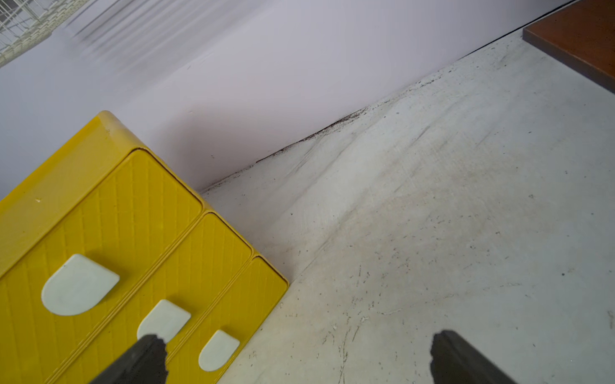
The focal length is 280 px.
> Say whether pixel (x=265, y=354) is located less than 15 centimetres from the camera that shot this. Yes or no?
no
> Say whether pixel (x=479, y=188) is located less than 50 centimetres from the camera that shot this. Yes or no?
yes
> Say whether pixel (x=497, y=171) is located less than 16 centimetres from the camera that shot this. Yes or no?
no
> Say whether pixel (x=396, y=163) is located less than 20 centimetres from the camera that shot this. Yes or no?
no
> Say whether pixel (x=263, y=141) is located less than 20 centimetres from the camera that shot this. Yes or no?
no
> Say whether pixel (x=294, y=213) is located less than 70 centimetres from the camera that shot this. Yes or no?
yes
